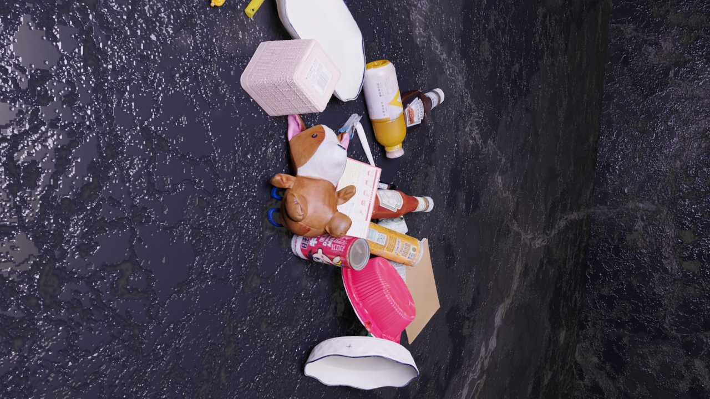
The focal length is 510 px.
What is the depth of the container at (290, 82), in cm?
76.4
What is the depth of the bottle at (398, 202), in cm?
104.9
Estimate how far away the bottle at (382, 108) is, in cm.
99.6
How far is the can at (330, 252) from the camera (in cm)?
85.2
